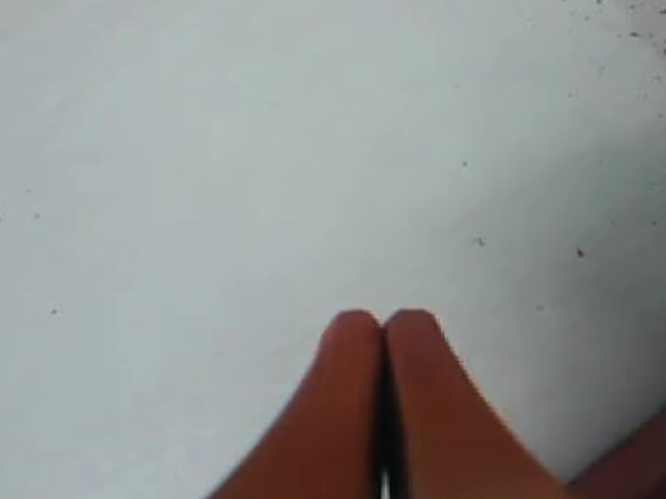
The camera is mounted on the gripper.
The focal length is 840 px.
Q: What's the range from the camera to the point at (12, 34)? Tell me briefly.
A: In this image, the depth of the point at (12, 34) is roughly 8.5 inches.
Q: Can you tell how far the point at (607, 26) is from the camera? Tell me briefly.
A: The point at (607, 26) is at a depth of 7.5 inches.
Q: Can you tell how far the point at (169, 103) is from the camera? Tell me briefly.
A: The point at (169, 103) has a depth from the camera of 8.1 inches.
